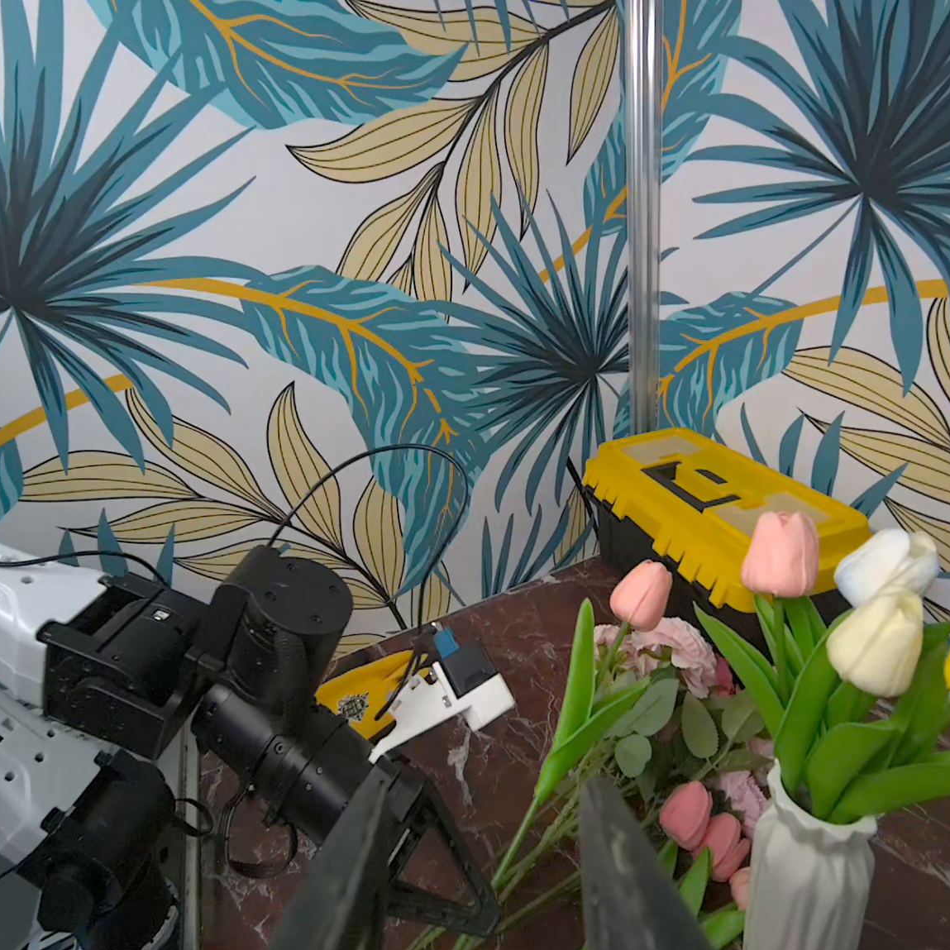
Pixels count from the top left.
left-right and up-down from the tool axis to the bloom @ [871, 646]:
Right by 16 cm, down by 7 cm.
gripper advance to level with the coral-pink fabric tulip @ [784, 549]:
18 cm.
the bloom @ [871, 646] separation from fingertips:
22 cm.
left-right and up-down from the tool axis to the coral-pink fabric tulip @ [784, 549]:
Right by 15 cm, down by 6 cm.
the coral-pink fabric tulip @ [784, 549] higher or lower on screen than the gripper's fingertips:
Higher.
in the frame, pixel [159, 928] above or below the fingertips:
Below.
